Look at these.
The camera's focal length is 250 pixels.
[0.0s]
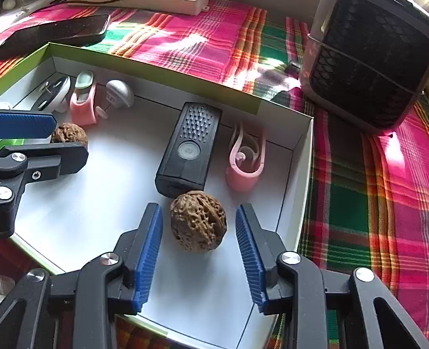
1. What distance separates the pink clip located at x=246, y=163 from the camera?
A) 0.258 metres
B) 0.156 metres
B
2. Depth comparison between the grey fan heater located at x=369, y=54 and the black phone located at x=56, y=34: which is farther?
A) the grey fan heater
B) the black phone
B
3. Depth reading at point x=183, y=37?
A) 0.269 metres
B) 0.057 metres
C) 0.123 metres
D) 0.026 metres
A
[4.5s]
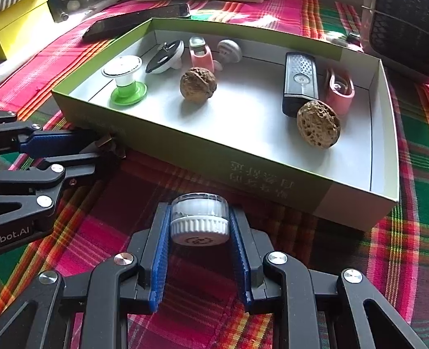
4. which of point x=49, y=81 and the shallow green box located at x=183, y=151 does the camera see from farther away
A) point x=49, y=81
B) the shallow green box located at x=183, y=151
A
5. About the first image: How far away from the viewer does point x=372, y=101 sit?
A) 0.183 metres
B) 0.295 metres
A
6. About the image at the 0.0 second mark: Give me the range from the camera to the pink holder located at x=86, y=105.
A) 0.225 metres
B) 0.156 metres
B
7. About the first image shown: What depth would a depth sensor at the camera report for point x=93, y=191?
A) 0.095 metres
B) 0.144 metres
B
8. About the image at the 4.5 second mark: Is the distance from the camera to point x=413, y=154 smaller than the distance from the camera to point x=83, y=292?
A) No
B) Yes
A
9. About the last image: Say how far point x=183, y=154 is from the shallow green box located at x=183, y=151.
0.003 metres
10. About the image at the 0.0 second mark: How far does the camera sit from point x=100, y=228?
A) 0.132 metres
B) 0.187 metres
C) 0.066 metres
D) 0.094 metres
A
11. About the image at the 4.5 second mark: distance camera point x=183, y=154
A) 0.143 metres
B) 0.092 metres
A
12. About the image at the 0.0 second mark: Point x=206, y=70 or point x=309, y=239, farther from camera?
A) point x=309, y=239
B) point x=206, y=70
B
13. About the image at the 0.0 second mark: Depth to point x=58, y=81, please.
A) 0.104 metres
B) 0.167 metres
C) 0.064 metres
B
